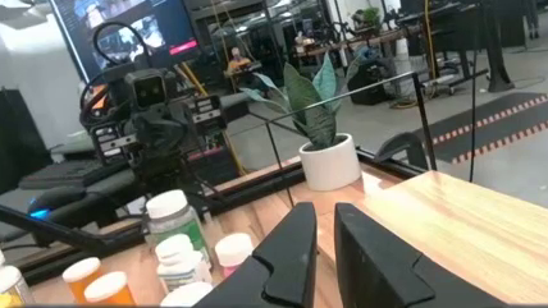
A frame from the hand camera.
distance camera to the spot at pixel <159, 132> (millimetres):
539
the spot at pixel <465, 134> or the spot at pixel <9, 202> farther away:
spot at pixel <465, 134>
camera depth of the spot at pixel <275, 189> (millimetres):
787
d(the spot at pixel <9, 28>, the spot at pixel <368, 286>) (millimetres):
5260
